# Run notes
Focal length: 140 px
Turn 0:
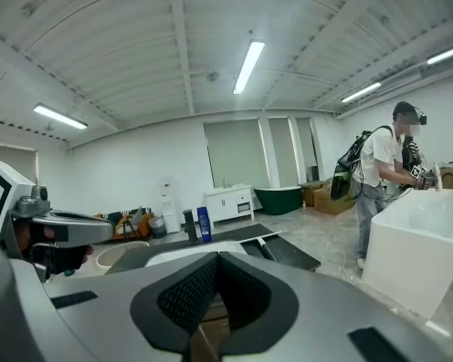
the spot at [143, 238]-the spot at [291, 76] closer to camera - The spot at [291, 76].
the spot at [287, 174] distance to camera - 3.71 m.
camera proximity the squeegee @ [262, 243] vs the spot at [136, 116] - The squeegee @ [262, 243].
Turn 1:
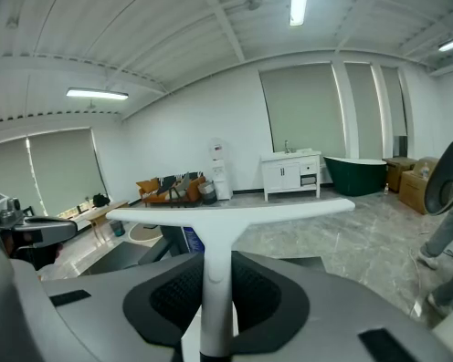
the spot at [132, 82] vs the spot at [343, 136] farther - The spot at [343, 136].
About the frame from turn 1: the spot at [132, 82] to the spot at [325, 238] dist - 3.70 m.
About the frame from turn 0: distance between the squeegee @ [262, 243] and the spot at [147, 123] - 3.43 m.
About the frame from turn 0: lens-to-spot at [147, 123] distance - 2.81 m.
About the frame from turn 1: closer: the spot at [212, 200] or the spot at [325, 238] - The spot at [325, 238].
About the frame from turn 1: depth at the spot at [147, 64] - 1.73 m.
